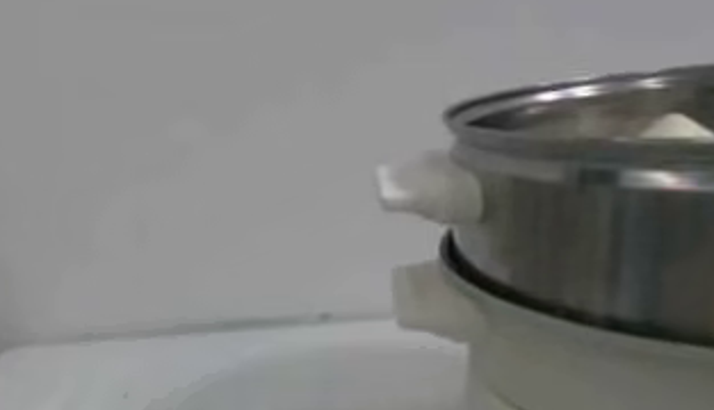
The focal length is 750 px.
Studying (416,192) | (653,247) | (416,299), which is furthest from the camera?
(416,299)

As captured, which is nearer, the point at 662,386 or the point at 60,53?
the point at 662,386

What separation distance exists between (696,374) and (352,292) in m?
0.46

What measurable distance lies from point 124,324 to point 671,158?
1.867 feet

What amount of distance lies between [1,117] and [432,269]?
46.1 centimetres

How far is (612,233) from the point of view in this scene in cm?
29.2

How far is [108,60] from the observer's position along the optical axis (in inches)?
26.14

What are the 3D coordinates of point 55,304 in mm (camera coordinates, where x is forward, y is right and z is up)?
(705, -299, -97)

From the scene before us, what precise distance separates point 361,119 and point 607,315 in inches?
16.56

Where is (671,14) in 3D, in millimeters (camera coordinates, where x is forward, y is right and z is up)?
(696, 258, 156)

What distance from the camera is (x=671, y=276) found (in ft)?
0.93

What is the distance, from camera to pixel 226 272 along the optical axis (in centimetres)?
71.4

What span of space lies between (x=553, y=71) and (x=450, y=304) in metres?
0.38

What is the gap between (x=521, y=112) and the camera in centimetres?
47.2

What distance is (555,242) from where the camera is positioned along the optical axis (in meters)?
0.31

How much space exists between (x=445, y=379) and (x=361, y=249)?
0.553ft

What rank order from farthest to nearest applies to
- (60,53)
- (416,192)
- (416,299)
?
(60,53)
(416,299)
(416,192)

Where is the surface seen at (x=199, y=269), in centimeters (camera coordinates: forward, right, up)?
(71.1, -15.3, -6.2)

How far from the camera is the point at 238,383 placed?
0.60 m

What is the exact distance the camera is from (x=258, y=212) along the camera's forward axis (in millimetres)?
704

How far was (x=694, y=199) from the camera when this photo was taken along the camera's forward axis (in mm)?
272

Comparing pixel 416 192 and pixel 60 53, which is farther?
pixel 60 53

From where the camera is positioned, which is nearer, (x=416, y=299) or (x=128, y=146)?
(x=416, y=299)
